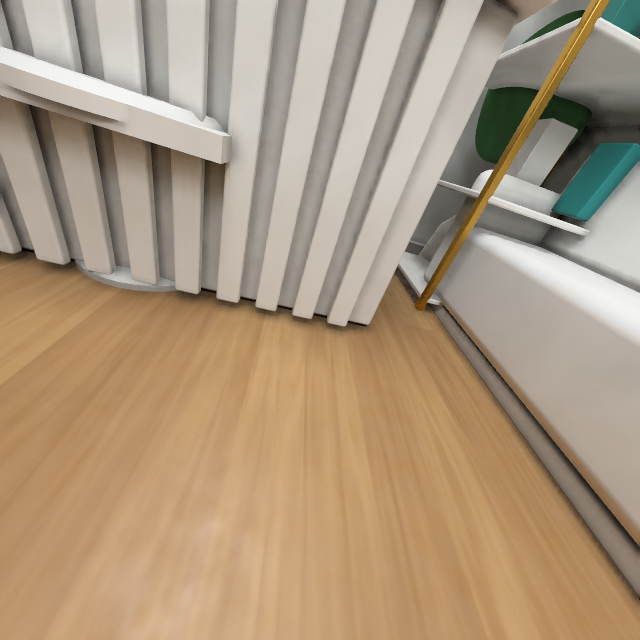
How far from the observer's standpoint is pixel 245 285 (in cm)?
83.4

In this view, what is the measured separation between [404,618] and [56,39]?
1140 mm

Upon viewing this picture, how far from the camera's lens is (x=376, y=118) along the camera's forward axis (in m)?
0.568

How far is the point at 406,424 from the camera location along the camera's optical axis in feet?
2.129

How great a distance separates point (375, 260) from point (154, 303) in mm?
669

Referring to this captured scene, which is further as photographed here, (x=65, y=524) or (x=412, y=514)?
(x=412, y=514)

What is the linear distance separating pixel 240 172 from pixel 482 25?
1.902 feet

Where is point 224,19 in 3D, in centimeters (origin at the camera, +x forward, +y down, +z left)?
(50.5, -58.9, 18.7)

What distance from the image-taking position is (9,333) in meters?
0.546

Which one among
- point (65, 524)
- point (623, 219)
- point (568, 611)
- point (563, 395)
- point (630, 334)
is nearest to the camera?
point (65, 524)

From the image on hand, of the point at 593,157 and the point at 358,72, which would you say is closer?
the point at 358,72

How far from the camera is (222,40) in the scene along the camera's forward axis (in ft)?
1.708

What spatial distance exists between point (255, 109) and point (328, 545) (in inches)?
32.84

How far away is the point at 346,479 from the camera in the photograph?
0.498 m

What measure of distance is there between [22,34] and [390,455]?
3.736ft

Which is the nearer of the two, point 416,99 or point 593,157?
point 416,99

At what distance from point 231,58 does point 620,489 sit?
117.1 centimetres

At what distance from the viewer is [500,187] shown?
108.8cm

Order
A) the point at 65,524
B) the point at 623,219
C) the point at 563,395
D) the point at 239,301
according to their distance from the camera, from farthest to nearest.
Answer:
the point at 623,219 > the point at 239,301 > the point at 563,395 > the point at 65,524

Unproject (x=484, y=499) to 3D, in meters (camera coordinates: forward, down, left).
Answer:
(0.545, 0.380, -0.348)

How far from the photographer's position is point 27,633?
0.901 feet

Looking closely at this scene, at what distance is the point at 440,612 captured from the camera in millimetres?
381

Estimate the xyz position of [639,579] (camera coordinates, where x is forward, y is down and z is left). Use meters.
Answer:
(0.472, 0.476, -0.586)
